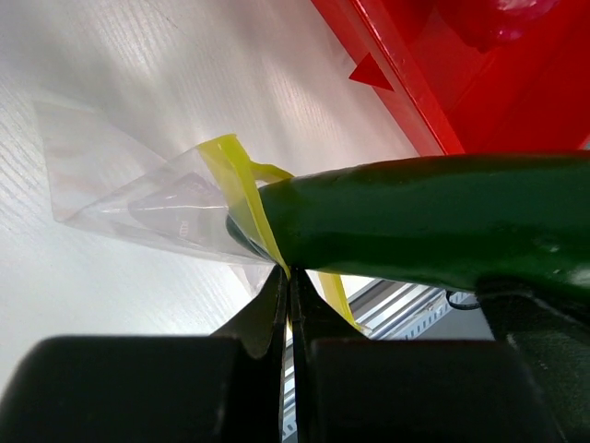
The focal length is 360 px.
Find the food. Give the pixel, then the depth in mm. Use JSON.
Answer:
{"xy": [415, 222], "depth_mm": 97}

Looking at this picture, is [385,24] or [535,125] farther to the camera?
[535,125]

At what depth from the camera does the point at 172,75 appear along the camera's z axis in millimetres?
205

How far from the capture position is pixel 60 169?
0.648 ft

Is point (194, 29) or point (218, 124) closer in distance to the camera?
point (194, 29)

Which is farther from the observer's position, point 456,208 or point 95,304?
point 95,304

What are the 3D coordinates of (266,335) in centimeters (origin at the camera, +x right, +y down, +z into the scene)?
(-0.6, 2.3, 7.5)

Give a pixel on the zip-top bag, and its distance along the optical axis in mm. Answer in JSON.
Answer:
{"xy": [139, 204], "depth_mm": 231}

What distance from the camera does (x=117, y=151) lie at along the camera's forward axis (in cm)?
20.9

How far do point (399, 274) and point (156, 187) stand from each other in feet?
0.584

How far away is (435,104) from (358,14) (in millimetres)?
77

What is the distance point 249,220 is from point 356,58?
0.168 metres

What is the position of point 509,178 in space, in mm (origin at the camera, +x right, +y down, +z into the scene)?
(52, -11, 87)

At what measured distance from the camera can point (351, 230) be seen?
0.359 feet

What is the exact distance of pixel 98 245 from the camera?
0.228 m

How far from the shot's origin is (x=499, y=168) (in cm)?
9.0

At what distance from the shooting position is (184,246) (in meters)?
0.256

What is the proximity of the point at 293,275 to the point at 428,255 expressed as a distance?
0.155 feet

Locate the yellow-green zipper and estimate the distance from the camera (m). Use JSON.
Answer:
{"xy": [241, 189], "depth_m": 0.140}

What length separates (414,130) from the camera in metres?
0.288
